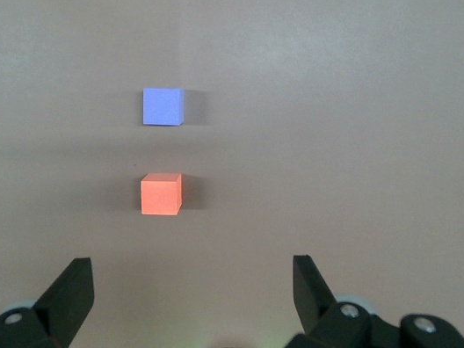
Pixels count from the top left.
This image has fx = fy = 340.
Operator: If the image were mirrored left to right before planning, on which side, right or left, would the orange block at (162, 189) appear?
A. left
B. right
Robot: B.
Operator: To bring the blue block at (163, 104) and the gripper together by moving only the gripper, which way should it go in the camera view: right or left?
A. left
B. right
Robot: A.
Operator: Measuring distance in pixels from the image's bottom edge, which of the blue block at (163, 104) or the orange block at (162, 189) is closer?
A. the blue block
B. the orange block
Robot: B.
Operator: If the next step is backing off from the blue block at (163, 104), which way, right or left in the camera image, should the gripper head?
A. left
B. right
Robot: B.
